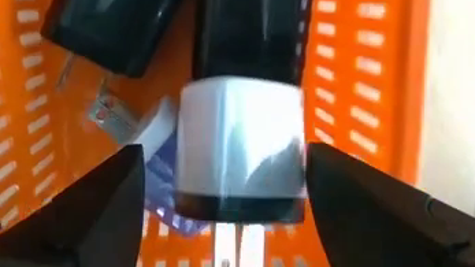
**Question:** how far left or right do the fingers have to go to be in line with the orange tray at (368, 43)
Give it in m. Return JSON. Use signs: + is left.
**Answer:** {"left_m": -0.035}

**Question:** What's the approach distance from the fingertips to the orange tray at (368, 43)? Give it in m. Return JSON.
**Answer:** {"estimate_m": 0.016}

